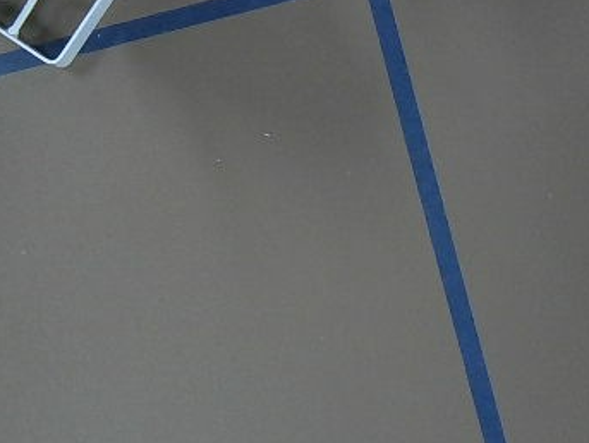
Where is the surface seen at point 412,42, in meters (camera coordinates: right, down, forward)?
(0.056, -0.085, 0.370)

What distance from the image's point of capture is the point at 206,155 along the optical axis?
37.6cm

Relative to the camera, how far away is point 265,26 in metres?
0.37

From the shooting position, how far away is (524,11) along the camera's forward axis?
1.205 ft

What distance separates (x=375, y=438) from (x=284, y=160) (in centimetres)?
13.8

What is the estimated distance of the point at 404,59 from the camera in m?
0.37

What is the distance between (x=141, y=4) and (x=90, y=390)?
183 millimetres

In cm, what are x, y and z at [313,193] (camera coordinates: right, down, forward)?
(0.9, -1.3, 37.6)

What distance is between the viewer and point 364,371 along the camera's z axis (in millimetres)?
381

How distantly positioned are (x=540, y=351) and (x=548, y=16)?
6.23 inches

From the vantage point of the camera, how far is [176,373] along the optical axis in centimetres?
38.4

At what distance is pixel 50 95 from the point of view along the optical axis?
1.234 ft

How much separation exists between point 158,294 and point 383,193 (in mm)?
116

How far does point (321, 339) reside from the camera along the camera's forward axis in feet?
1.25

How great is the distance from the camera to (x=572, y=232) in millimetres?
374

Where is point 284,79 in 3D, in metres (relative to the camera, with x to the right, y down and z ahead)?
(-0.005, -0.067, 0.373)

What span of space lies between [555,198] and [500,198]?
26mm

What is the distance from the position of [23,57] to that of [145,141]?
0.07 meters
